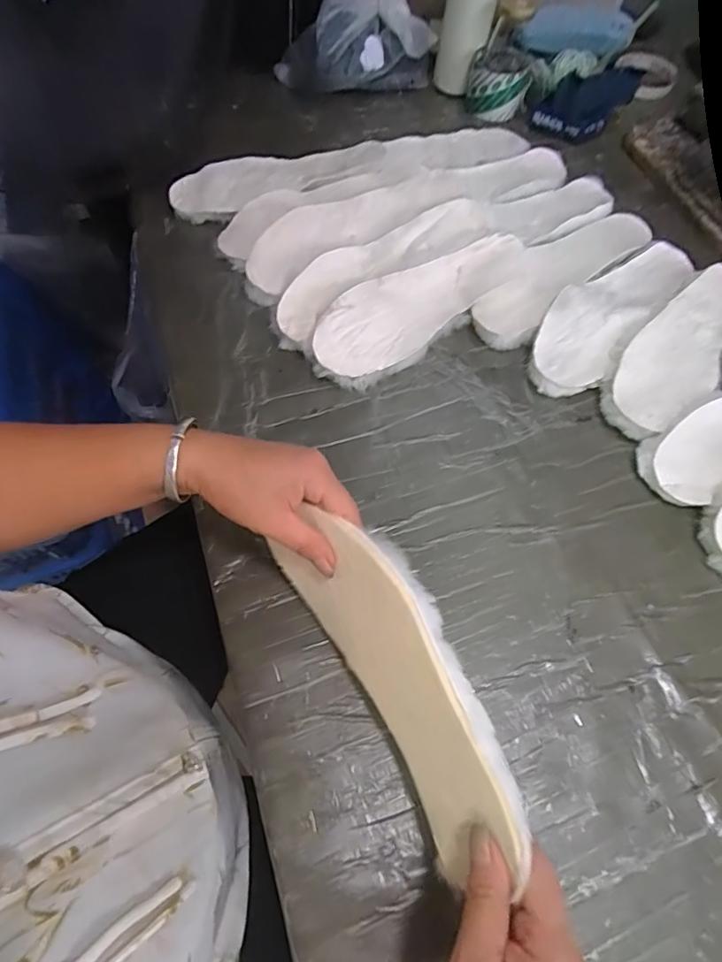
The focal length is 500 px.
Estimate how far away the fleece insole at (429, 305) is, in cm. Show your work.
Endpoints: (314, 358), (522, 257)
Real size ≈ 24.5 cm
Size in pixels = √((522 − 314)² + (358 − 257)²) = 231 px
Depth = focal length × real size / size in pixels = 500 × 24.5 / 231 = 53.0 cm
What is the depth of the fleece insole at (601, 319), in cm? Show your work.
Endpoints: (670, 244), (539, 392)
Real size ≈ 21.4 cm
Size in pixels = √((670 − 539)² + (392 − 244)²) = 198 px
Depth = focal length × real size / size in pixels = 500 × 21.4 / 198 = 54.0 cm
